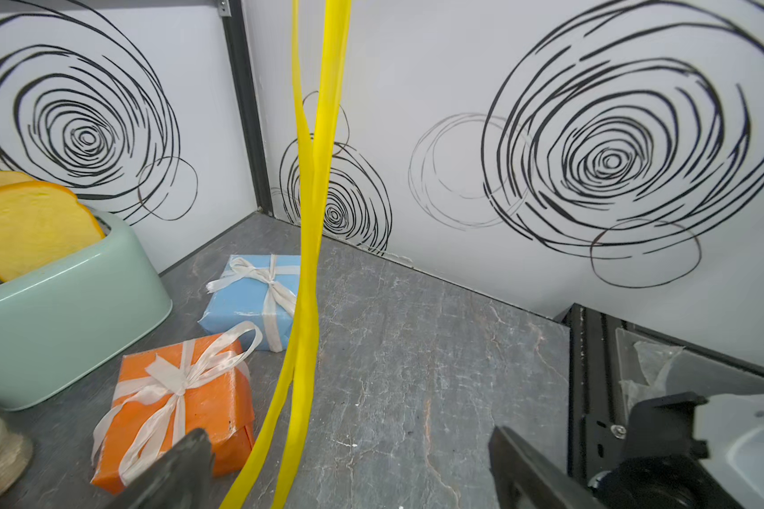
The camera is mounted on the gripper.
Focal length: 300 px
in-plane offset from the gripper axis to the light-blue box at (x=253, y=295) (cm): left by 14, down by 14
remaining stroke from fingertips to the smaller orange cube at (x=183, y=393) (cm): 17
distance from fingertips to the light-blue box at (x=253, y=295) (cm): 37
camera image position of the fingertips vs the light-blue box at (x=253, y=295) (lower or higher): lower
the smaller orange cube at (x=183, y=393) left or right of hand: left
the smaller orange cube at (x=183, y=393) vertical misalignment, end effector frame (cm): down by 17
